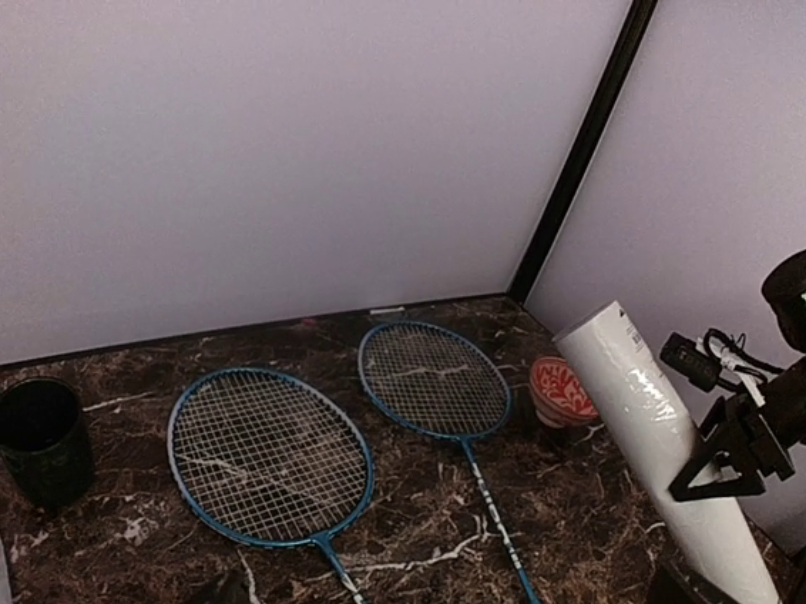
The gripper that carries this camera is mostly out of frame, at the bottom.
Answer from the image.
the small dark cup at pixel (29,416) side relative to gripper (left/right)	left
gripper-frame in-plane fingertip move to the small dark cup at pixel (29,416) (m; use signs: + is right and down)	-0.369, 0.102
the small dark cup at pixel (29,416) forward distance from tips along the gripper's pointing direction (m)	0.203
